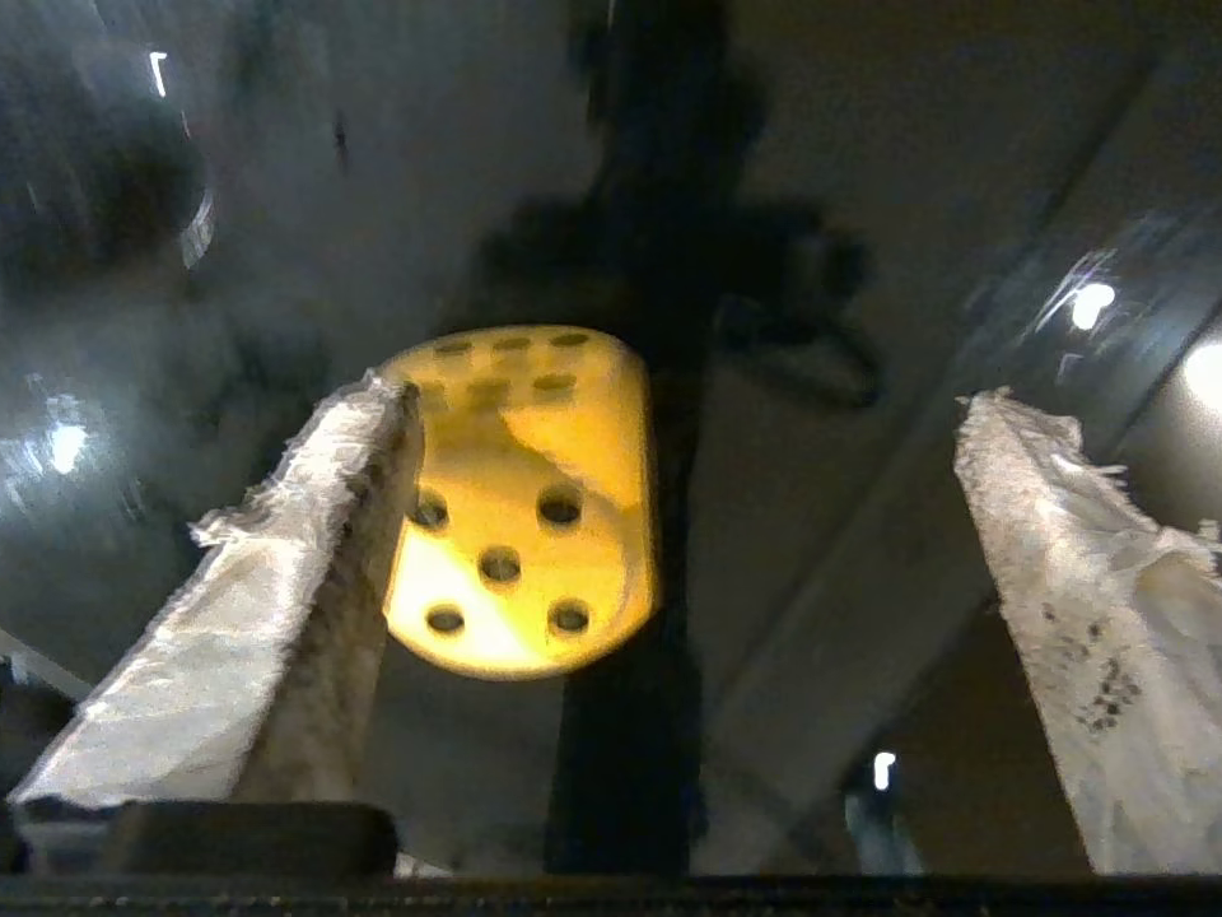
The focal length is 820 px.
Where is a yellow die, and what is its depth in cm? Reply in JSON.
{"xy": [522, 503], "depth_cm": 14.7}
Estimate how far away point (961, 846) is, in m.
0.242
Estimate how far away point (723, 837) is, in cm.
24.6
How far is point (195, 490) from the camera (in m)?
0.196
